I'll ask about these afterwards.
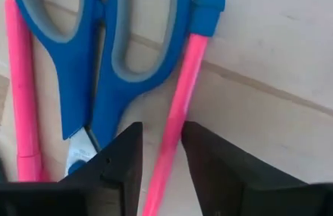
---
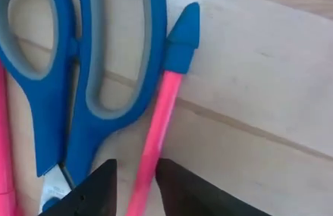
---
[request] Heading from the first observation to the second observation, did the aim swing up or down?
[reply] Up.
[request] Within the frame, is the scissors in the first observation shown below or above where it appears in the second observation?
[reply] Above.
